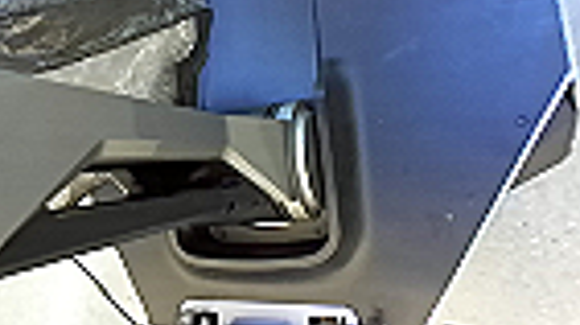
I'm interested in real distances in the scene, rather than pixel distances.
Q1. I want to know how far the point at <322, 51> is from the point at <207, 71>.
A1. 20.4 centimetres

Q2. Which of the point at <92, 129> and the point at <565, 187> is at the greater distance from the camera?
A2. the point at <565, 187>

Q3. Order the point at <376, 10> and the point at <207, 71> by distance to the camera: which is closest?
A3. the point at <376, 10>

